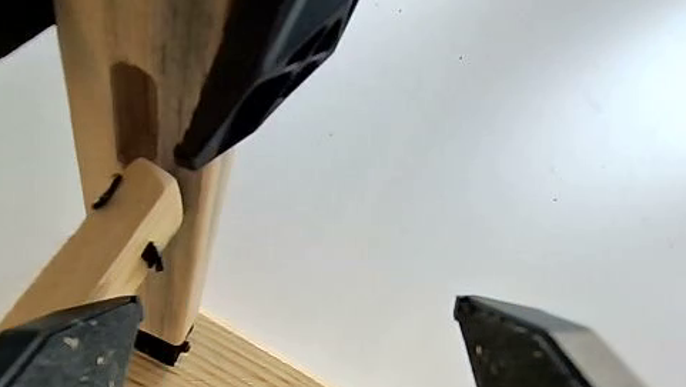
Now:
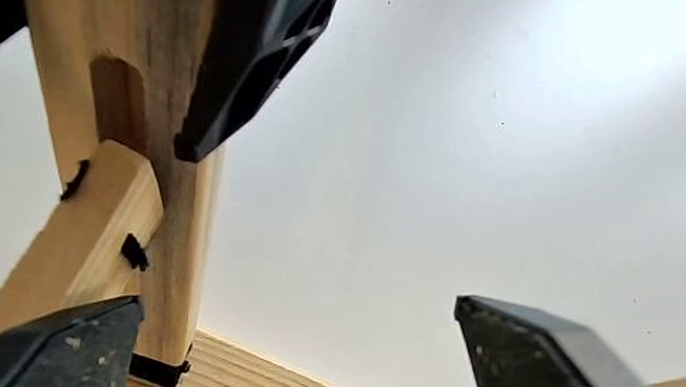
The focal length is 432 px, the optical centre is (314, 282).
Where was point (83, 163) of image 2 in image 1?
moved
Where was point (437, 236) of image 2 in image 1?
hidden
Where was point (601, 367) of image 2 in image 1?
on the gripper
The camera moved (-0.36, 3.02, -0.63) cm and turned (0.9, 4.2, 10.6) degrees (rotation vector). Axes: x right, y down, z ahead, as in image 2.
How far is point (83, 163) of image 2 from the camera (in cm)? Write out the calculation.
Same point in image 1: it moved, so can't triangulate
Estimated depth ~ 9.5 cm
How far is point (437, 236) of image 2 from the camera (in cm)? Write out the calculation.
Same point in image 1: hidden, so can't triangulate
Estimated depth ~ 27.5 cm
